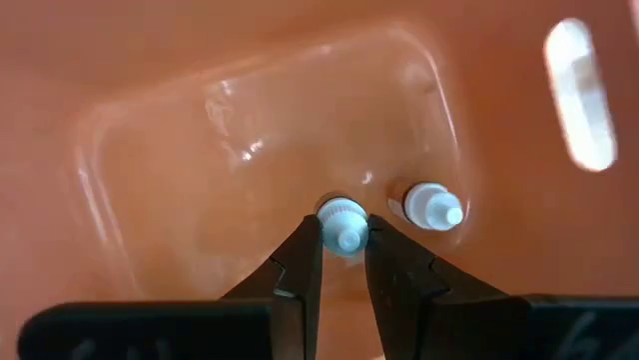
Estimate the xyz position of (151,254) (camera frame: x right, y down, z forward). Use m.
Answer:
(-0.077, 0.035, 0.150)

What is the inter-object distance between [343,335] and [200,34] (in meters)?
0.127

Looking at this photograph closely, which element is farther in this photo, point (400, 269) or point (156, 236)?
point (156, 236)

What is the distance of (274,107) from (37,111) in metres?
0.091

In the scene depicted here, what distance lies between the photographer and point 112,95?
0.450 feet

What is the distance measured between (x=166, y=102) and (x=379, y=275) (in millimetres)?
120

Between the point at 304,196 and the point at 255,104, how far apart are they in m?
0.048

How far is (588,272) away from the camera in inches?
3.96

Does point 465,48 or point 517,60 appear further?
point 465,48

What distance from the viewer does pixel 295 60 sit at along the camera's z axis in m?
0.149

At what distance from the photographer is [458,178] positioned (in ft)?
0.504

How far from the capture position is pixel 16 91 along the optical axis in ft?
0.363

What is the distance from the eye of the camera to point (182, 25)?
0.110 metres

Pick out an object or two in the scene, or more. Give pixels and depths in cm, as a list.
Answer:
- white-capped bottle (341,222): 10.0 cm

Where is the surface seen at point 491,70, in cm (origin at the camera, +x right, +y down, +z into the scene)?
(7.0, -4.4, 13.0)

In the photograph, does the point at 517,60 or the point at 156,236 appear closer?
the point at 517,60

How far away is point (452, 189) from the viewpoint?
154mm

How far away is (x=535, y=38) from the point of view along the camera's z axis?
0.355ft
